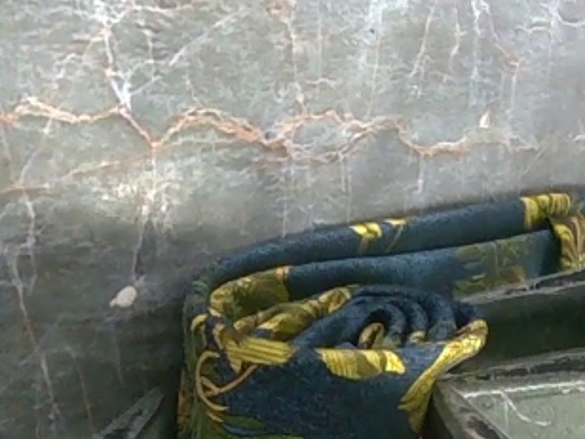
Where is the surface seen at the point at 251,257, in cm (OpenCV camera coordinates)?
(-0.8, 0.7, 15.5)

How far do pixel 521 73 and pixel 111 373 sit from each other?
0.429 feet

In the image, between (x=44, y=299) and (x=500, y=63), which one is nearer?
(x=44, y=299)

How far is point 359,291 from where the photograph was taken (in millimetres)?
156

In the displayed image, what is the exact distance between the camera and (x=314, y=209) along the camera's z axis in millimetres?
167

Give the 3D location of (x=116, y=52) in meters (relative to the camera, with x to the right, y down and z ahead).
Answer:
(-0.026, -0.025, 0.127)

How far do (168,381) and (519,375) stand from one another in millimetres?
67

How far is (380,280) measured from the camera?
0.174m

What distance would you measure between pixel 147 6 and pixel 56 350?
0.055 metres

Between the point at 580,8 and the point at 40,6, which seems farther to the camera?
the point at 580,8

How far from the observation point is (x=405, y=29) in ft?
0.570

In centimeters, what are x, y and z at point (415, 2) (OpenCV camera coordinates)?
(2.5, -4.4, 17.4)

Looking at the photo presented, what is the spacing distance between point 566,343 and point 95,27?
0.111 meters

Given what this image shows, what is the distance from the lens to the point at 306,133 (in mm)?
160

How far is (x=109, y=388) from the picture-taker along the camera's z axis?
140 mm

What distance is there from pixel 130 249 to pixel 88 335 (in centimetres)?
1.6

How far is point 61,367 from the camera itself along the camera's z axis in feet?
0.433

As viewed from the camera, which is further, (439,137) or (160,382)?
(439,137)

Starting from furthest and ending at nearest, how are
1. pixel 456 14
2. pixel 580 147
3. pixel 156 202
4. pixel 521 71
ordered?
pixel 580 147
pixel 521 71
pixel 456 14
pixel 156 202

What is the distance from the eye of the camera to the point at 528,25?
208 millimetres

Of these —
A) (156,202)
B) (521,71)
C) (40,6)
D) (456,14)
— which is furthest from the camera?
(521,71)

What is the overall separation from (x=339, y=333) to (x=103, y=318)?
0.128 ft

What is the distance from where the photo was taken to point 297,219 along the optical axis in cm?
16.4
